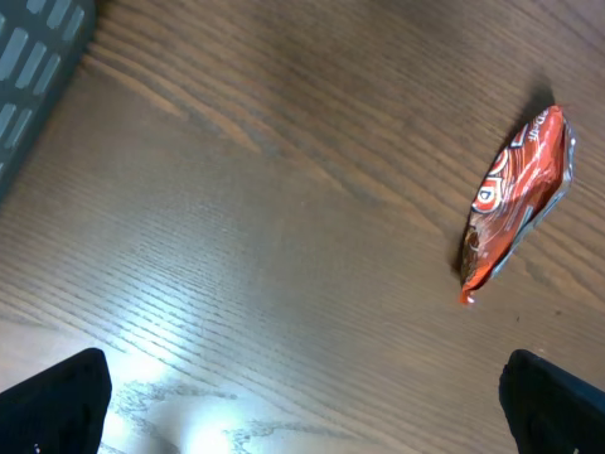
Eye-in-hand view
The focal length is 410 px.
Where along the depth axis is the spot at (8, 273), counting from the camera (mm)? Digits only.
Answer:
299
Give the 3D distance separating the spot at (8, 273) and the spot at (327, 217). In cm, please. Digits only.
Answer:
24.0
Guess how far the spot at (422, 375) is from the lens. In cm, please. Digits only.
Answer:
34.4
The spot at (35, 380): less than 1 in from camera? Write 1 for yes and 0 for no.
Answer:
0
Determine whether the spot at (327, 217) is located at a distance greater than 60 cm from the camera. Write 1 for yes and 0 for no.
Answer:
0
